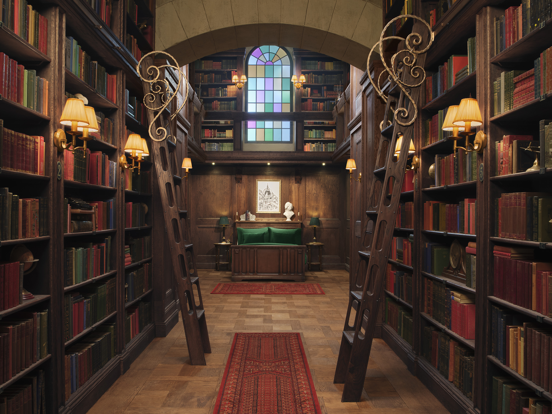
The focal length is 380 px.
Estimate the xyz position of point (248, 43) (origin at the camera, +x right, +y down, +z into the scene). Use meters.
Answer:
(-0.35, -2.10, 4.83)

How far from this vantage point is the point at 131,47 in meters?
3.79

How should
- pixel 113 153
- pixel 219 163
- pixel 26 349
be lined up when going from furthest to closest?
pixel 219 163, pixel 113 153, pixel 26 349

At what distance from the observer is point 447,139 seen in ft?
8.61

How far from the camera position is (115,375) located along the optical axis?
3198 mm

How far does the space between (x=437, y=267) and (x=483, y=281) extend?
79 cm

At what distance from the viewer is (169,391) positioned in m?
2.99

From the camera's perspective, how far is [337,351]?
3905mm

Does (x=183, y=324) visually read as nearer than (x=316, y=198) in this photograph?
Yes

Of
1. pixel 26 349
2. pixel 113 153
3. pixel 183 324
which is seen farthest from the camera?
pixel 183 324

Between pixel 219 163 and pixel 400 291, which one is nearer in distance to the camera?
pixel 400 291

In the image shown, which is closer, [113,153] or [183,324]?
[113,153]

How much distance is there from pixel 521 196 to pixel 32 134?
2.88m

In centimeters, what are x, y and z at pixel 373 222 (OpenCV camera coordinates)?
(113, 18, 440)

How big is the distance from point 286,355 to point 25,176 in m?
2.82

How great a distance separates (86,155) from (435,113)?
3.02 meters

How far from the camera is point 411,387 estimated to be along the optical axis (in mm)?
3118

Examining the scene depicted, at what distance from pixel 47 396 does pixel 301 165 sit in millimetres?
8101

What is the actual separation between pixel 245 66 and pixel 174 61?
7138mm

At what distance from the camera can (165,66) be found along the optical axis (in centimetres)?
317

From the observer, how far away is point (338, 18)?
440cm

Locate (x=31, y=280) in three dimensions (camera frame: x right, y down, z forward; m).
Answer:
(-1.51, 0.45, 2.28)

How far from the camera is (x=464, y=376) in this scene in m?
2.63
